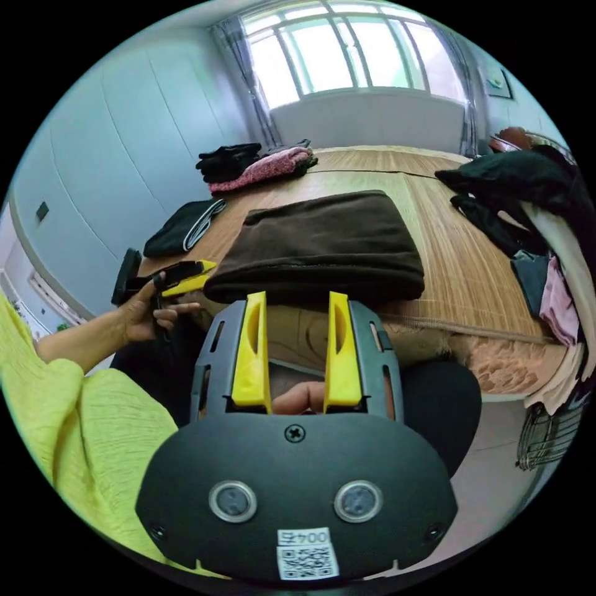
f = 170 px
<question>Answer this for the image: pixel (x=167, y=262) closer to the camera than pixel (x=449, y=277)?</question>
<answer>No.</answer>
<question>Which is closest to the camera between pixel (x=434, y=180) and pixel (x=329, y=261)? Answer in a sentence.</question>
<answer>Of pixel (x=329, y=261) and pixel (x=434, y=180), the one nearer the lens is pixel (x=329, y=261).</answer>
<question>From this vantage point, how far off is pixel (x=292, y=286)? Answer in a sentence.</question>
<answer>Pixel (x=292, y=286) sits 294 millimetres from the camera.</answer>
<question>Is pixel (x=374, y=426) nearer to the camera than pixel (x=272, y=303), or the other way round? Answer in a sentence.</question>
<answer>The nearer to the camera, of pixel (x=272, y=303) and pixel (x=374, y=426), is pixel (x=374, y=426).</answer>
